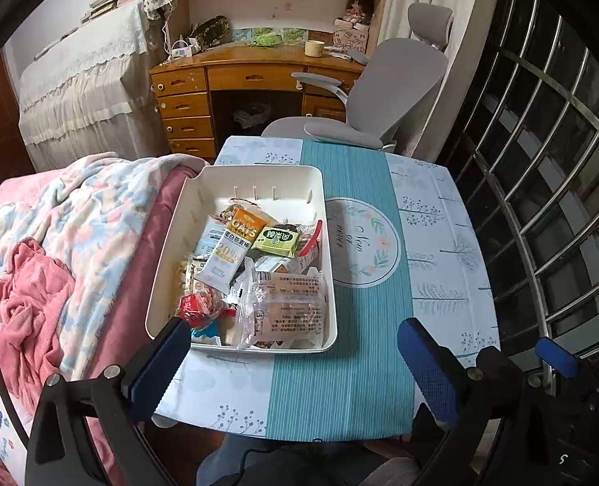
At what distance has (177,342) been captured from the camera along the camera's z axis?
0.312 ft

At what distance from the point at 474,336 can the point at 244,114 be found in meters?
1.689

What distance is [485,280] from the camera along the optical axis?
1.459 ft

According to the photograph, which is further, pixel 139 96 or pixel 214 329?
pixel 139 96

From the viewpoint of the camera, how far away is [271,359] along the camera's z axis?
34.0cm

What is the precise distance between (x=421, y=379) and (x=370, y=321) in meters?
0.314

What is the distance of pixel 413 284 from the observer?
428mm

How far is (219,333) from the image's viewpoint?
1.104ft

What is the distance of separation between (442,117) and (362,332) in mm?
668

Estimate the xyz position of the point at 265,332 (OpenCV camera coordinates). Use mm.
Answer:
(-38, 100, 264)

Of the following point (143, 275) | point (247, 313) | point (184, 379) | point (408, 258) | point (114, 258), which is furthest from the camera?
point (143, 275)

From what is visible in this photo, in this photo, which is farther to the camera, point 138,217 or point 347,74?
point 347,74

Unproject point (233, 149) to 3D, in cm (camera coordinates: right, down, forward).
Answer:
(-16.9, -24.4, 59.8)

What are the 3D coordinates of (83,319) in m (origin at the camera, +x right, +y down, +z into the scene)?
(-0.530, 0.184, 0.413)

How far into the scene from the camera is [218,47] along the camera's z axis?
3.575 feet

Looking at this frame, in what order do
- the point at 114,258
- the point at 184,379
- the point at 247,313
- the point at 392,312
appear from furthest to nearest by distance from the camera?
the point at 114,258, the point at 392,312, the point at 184,379, the point at 247,313

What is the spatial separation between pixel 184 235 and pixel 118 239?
30.7 cm

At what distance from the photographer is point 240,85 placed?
1040 mm

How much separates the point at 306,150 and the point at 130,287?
0.585 meters

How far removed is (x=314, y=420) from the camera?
293 mm

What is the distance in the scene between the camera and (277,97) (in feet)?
4.946

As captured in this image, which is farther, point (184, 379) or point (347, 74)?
point (347, 74)

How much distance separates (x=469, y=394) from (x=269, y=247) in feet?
1.022
